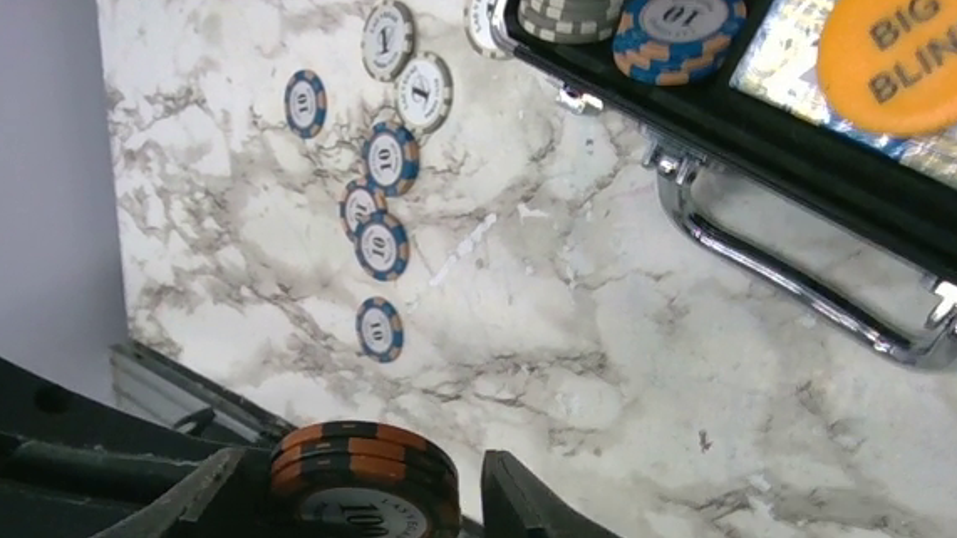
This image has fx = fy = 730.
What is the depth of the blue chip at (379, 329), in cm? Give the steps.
True span ≈ 3.9 cm
Opposite edges: (372, 297), (387, 360)
Span in the image = √((387 - 372)² + (360 - 297)²) = 65 px
Distance = focal length × true span / span in the image = 730 × 3.9 / 65 = 43.8 cm
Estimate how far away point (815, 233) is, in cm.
25.4
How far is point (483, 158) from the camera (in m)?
0.356
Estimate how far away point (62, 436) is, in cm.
16.1
